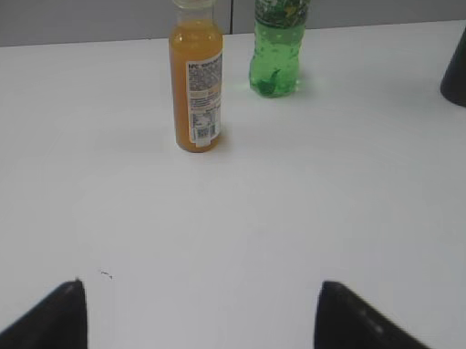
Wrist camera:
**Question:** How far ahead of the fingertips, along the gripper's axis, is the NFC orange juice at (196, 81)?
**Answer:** 0.344 metres

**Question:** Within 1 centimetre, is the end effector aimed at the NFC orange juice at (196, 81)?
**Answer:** Nope

